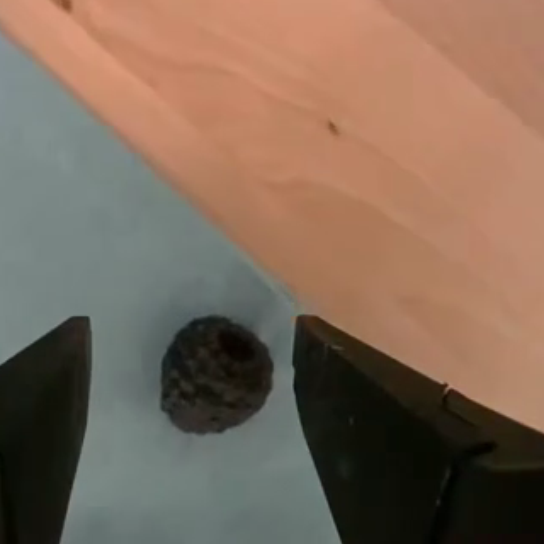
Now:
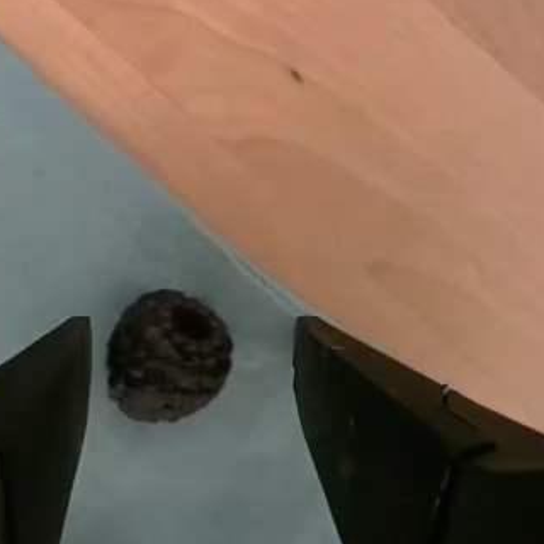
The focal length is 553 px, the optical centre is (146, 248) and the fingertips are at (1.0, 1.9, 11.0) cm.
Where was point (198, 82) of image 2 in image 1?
[245, 133]
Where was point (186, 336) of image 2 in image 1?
[231, 358]
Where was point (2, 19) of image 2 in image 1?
[75, 78]
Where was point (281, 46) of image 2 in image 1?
[319, 102]
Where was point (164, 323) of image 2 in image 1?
[211, 346]
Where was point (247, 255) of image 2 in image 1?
[288, 287]
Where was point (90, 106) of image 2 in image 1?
[149, 153]
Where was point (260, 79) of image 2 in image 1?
[300, 130]
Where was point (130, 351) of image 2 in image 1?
[181, 369]
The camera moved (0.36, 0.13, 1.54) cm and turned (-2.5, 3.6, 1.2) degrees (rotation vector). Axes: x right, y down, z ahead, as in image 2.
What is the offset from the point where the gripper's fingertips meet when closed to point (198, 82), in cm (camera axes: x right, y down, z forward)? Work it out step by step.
In image 1: (245, 133)
Lens distortion: small
Corrected for the turn = (245, 133) rotated by (2.5, -3.6, -1.2) degrees = (208, 107)
Parallax in y = 107 - 82 = 25 px
Pixels from centre = 107 - 248 = -141 px
Depth = (focal length * move down - pixels from centre * move ahead) / parallax = (553 * 0.13 - (-141) * 1.54) / 25 = (71.89 - (-217.14)) / 25 = 289.03 / 25 = 11.6 cm
Right of the camera = (x - centre x) * depth / focal length = (198 - 146) * 11.6 / 553 = 1.1 cm
Down from the camera = (y - centre y) * depth / focal length = (82 - 248) * 11.6 / 553 = -3.5 cm
From the fingertips = (right, down, depth) - fingertips = (1.1, -3.5, 11.6) - (1.0, 1.9, 11.0) = (0.1, -5.4, 0.6) cm
Would the fingertips close on that exact spot? no
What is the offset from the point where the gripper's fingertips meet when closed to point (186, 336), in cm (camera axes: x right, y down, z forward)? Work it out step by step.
In image 1: (231, 358)
Lens distortion: small
Corrected for the turn = (231, 358) rotated by (2.5, -3.6, -1.2) degrees = (197, 331)
Parallax in x = 197 - 186 = 11 px
Pixels from centre = 197 - 146 = 51 px
Depth = (focal length * move right - pixels from centre * move ahead) / parallax = (553 * 0.36 - 51 * 1.54) / 11 = (199.08 - 78.54) / 11 = 120.54 / 11 = 11.0 cm
Right of the camera = (x - centre x) * depth / focal length = (186 - 146) * 11.0 / 553 = 0.8 cm
Down from the camera = (y - centre y) * depth / focal length = (336 - 248) * 11.0 / 553 = 1.8 cm
From the fingertips = (right, down, depth) - fingertips = (0.8, 1.8, 11.0) - (1.0, 1.9, 11.0) = (-0.2, -0.1, 0.0) cm
Would the fingertips close on that exact spot? yes
